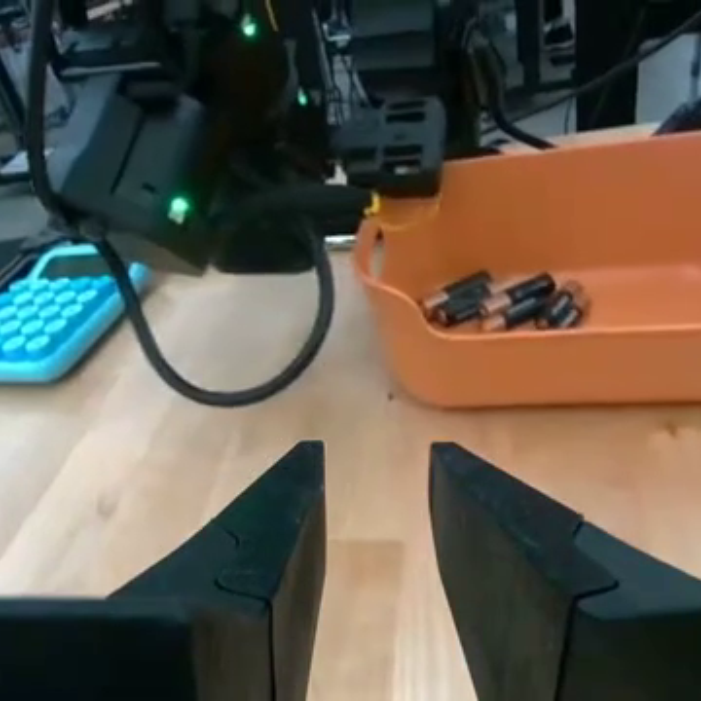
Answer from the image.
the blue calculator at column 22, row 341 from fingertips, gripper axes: Left: 21.1 cm, down: 7.3 cm, forward: 28.6 cm.
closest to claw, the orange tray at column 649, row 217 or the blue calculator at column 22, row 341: The orange tray.
